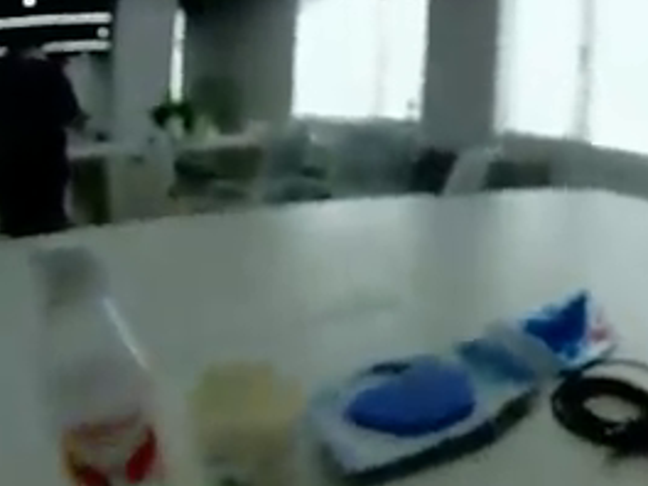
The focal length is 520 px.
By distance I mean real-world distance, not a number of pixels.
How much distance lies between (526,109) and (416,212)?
1934 millimetres

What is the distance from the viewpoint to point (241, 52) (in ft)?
18.43

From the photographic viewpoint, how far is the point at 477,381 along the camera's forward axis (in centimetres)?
42.3

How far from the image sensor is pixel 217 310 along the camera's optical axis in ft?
1.96

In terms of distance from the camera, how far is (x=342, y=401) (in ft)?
1.29

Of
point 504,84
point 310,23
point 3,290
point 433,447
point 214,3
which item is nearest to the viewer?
point 433,447

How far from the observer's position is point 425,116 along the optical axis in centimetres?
343.8

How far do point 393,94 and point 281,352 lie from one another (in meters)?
3.46

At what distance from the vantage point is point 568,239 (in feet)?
3.33

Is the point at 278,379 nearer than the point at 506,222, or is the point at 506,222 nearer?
the point at 278,379

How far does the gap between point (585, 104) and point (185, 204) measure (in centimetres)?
241.5

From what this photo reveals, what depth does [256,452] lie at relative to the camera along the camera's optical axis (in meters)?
0.25

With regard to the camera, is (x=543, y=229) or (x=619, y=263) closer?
(x=619, y=263)

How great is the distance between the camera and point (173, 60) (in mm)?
5445

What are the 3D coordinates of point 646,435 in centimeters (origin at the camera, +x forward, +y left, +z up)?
(32.4, -24.6, -14.5)

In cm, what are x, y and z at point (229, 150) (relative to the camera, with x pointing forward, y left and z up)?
(334.7, 62.2, 60.5)

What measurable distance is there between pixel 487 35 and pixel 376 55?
107.5cm

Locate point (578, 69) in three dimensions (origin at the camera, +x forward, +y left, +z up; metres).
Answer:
(2.452, -1.331, 0.960)

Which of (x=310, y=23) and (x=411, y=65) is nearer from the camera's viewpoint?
(x=411, y=65)

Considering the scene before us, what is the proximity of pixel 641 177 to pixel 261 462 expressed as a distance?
2.57m

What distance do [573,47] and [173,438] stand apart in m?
2.82

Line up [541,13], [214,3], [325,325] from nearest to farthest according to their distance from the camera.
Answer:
[325,325] → [541,13] → [214,3]

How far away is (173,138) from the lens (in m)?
3.30
